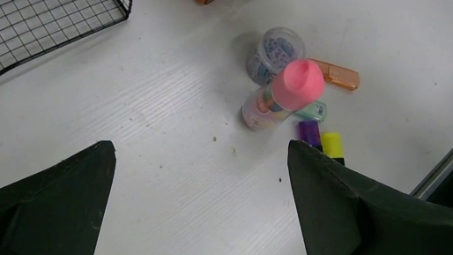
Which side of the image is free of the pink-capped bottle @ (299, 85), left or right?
left
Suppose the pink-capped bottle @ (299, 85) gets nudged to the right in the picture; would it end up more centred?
no
